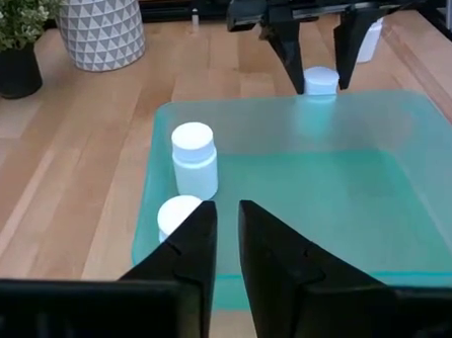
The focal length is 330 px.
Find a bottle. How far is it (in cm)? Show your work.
Position in the image: (192, 136)
Opposite edges: (173, 162), (216, 160)
Size in pixels = √((216 − 173)² + (162 − 160)²) = 43 px
True size ≈ 3.8 cm
Depth = focal length × true size ÷ size in pixels = 330 × 3.8 ÷ 43 = 29.2 cm
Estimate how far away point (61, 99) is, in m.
0.481
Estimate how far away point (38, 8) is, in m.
0.403
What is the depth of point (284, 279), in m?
0.062
